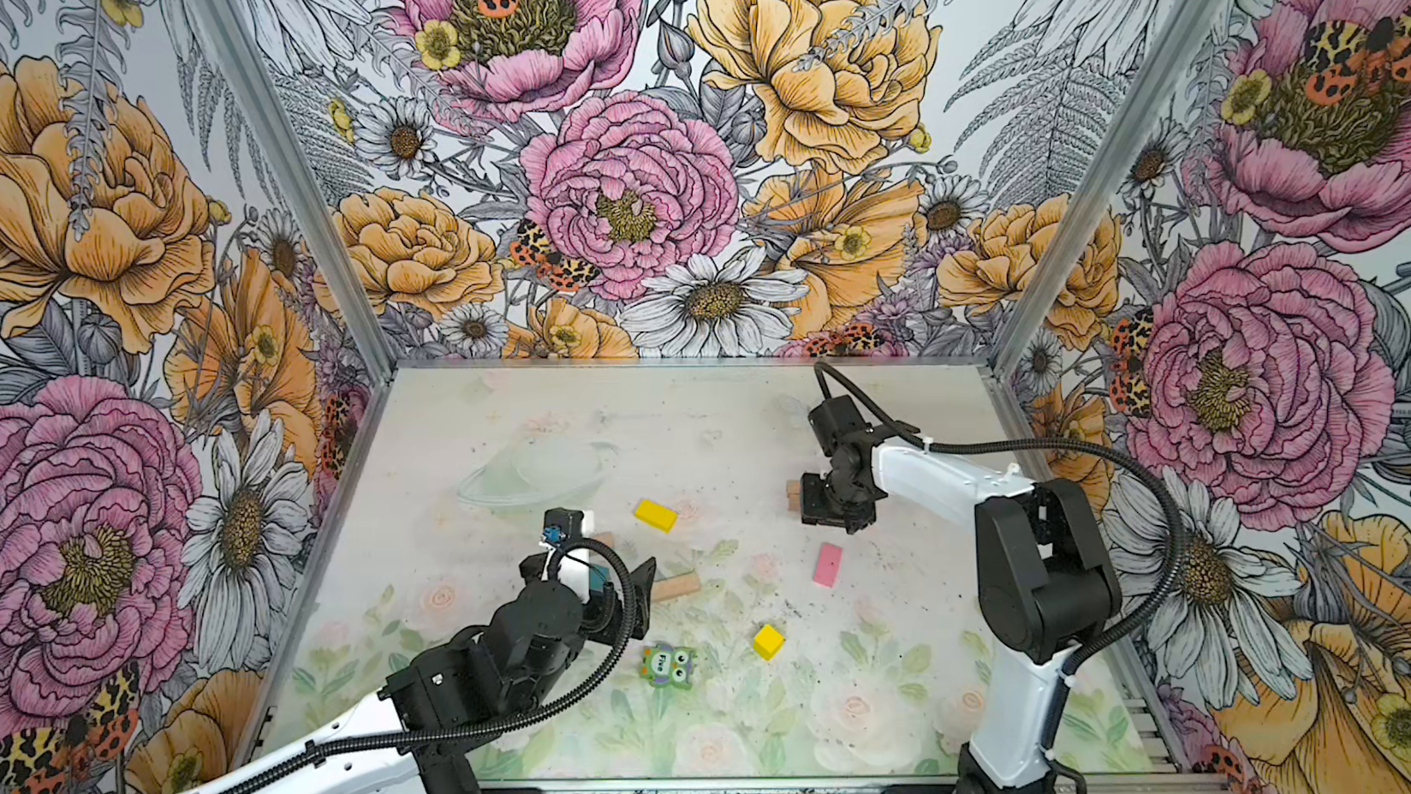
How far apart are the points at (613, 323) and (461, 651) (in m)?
0.752
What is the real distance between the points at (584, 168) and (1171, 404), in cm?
88.5
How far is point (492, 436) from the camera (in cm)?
113.3
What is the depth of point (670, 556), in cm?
97.9
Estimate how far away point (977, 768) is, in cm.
66.7
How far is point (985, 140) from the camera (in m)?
0.952
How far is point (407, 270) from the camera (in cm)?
112.1
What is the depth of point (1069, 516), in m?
0.539
